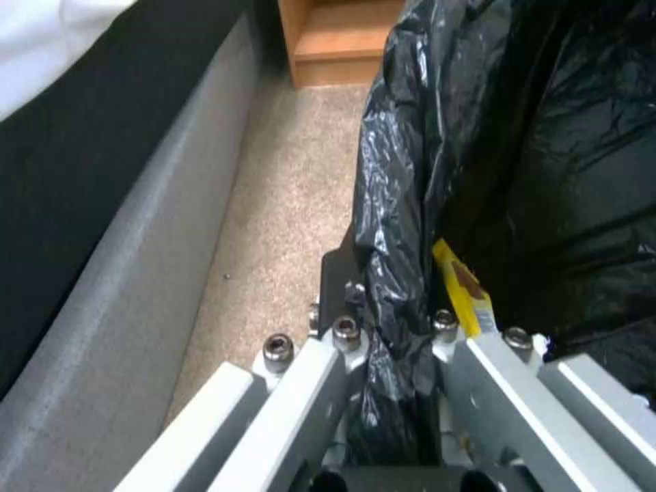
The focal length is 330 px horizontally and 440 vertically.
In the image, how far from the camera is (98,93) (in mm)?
339

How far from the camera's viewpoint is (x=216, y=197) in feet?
1.93

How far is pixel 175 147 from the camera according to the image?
0.46m

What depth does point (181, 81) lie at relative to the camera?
46.6cm

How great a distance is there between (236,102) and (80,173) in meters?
0.38

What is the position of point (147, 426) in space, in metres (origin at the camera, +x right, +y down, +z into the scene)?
(-0.230, 0.176, 0.427)

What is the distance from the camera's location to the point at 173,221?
0.45 meters

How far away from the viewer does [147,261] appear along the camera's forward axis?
1.325 ft

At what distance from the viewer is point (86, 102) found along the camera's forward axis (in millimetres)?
328

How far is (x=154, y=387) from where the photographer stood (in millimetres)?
434

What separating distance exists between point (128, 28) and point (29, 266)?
213mm

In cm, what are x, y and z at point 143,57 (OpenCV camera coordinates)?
(-21.5, -16.9, 39.1)

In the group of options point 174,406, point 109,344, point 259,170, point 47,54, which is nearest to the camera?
point 47,54

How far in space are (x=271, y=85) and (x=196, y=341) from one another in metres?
0.53

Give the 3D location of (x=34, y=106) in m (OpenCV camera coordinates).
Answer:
(-0.248, -0.090, 0.281)

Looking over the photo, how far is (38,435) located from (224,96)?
1.533ft

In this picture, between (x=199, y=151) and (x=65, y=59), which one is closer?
(x=65, y=59)

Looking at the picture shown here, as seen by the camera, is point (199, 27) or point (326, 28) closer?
point (199, 27)

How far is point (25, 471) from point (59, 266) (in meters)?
0.14

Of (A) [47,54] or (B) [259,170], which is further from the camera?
(B) [259,170]

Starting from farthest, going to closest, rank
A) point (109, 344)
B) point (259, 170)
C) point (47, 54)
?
point (259, 170), point (109, 344), point (47, 54)

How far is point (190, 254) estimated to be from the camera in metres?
0.51

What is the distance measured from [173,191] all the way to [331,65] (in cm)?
46.6
